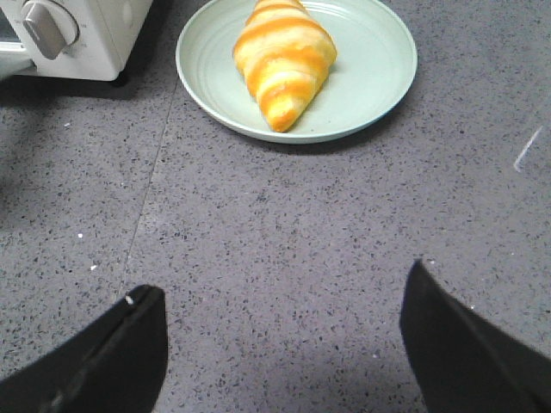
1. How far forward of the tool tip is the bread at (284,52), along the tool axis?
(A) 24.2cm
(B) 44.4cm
A
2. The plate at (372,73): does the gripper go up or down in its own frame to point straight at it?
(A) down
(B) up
B
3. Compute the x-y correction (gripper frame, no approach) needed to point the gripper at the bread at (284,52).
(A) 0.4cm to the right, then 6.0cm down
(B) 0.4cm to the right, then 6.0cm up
B
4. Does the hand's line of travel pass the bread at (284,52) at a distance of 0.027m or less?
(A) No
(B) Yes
A
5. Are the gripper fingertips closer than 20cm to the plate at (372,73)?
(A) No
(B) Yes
A
